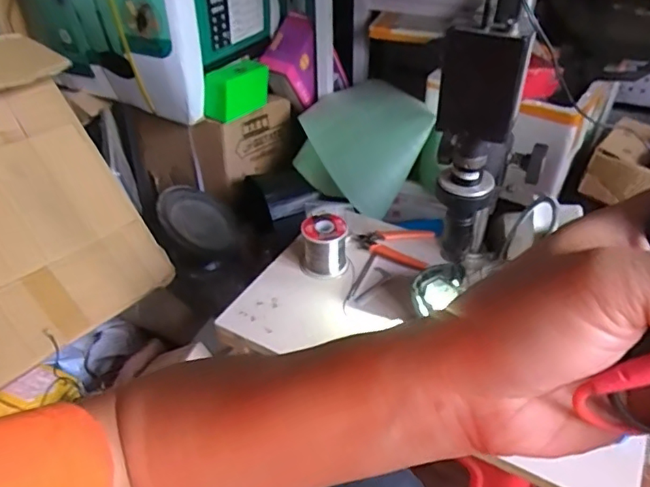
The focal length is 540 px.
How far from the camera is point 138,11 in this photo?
1.024m

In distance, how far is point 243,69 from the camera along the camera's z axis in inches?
46.72

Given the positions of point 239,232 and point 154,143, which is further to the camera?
point 154,143

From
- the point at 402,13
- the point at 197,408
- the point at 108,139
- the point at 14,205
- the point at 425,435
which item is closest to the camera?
the point at 425,435

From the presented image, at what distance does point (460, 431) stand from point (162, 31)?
3.388 feet

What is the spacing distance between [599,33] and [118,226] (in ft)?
3.333

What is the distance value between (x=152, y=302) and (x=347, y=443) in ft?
3.269

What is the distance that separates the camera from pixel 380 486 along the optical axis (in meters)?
0.549

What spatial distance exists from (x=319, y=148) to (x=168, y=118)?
1.175 ft

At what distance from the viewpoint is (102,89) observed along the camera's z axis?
131.3 centimetres

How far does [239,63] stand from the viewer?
1206mm

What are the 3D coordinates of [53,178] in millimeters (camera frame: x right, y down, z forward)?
(-466, -112, 922)

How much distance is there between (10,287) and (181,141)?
0.554m

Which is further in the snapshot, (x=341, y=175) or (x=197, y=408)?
(x=341, y=175)

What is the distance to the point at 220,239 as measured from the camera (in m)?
1.185

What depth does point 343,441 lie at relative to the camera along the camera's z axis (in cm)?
22.2

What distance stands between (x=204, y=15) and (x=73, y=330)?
0.621m

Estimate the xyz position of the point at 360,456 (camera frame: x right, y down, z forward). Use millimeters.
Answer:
(15, 88, 223)

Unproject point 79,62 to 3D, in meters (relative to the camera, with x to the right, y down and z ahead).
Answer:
(-0.569, -0.420, 1.245)

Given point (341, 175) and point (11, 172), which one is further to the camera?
point (341, 175)

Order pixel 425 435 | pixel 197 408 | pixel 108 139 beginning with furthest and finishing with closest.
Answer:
pixel 108 139
pixel 197 408
pixel 425 435

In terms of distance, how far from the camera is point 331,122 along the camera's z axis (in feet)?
3.917

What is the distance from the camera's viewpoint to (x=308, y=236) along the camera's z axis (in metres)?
0.720
